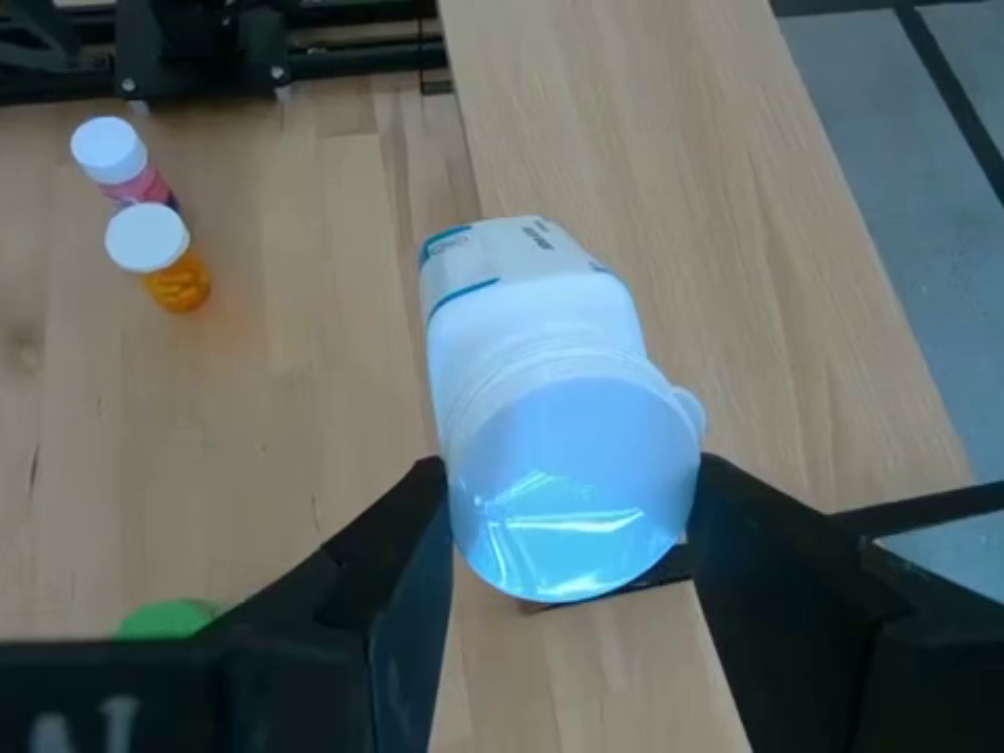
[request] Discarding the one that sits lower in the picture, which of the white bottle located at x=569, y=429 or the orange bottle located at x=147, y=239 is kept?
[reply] the orange bottle
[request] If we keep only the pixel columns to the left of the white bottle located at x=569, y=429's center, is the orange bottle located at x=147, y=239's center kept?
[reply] yes
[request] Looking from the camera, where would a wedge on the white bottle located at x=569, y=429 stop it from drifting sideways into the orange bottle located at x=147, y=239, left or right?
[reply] left
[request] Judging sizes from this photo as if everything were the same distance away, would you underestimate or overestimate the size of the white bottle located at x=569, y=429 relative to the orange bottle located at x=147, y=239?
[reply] overestimate
